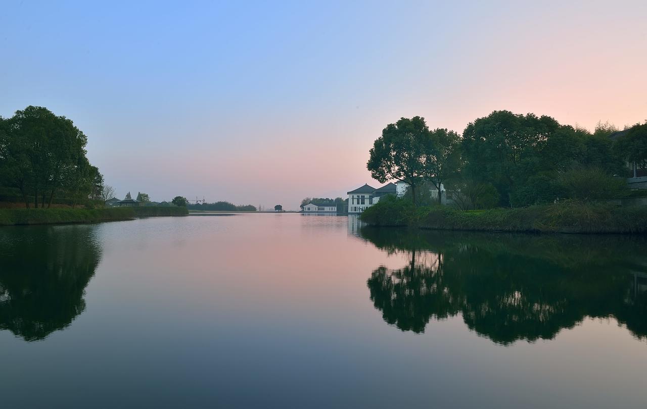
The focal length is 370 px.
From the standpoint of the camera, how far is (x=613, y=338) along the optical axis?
688cm

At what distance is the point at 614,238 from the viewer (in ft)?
84.7

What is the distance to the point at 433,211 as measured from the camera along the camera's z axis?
39875 millimetres

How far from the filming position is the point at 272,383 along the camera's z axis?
496cm

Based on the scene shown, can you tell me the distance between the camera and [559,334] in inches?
276

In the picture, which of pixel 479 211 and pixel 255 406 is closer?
pixel 255 406

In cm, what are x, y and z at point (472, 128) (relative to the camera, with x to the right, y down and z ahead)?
(1677, -860, 4184)

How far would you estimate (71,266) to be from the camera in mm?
13922

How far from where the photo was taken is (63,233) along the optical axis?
1180 inches

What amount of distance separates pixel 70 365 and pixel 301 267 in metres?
9.88

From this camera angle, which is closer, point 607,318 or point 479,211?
point 607,318

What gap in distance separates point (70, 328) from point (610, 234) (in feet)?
113

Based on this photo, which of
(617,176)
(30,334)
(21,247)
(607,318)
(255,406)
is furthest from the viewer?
(617,176)

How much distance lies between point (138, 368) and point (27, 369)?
152cm

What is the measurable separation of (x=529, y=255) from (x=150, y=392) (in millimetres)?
17872

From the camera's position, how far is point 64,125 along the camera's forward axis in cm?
4634

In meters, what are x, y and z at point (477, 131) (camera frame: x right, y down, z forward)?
(16.51, -7.83, 39.97)

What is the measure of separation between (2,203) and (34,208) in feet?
18.1

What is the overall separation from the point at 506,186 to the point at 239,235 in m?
29.4

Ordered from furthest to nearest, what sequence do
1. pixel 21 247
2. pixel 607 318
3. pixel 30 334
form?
pixel 21 247
pixel 607 318
pixel 30 334

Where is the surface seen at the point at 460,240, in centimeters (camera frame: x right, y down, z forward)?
(971, 257, 2647)

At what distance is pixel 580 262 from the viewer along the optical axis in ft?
51.1

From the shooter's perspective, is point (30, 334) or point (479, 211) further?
point (479, 211)
